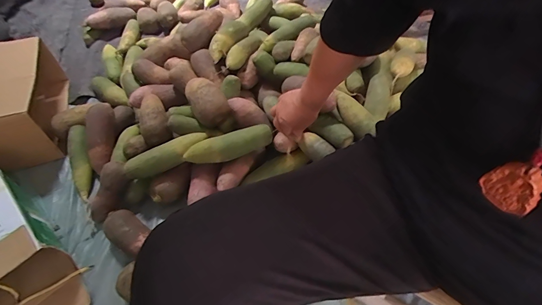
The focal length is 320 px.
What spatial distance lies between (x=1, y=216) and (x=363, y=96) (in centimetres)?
83.3

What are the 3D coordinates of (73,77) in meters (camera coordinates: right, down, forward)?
(-0.688, -0.259, 1.105)

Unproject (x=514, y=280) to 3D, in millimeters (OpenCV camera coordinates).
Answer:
(212, 112, 277)

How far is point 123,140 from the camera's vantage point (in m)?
0.835

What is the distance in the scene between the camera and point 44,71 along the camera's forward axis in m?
0.971

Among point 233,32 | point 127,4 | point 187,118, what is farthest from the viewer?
point 127,4

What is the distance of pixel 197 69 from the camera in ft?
2.965

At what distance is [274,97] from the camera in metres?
0.818

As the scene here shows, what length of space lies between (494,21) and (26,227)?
747 millimetres

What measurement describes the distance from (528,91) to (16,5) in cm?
192.2

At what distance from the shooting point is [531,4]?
15.8 centimetres

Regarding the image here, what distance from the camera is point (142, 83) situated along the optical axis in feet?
3.102

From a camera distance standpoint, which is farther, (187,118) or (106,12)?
(106,12)

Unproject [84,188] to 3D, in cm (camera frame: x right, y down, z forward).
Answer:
(-47.2, 9.2, 80.3)

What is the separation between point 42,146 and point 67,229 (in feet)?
0.855

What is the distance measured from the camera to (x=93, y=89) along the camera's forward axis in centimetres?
103.4

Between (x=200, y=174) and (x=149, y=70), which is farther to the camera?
(x=149, y=70)

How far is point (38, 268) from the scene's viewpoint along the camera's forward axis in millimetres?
603

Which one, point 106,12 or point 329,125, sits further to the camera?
point 106,12

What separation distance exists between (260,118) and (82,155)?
458 mm

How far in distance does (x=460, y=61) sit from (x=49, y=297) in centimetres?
80.4

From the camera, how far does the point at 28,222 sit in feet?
1.976

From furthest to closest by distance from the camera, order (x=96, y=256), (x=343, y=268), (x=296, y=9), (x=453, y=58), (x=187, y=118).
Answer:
(x=296, y=9) → (x=187, y=118) → (x=96, y=256) → (x=343, y=268) → (x=453, y=58)
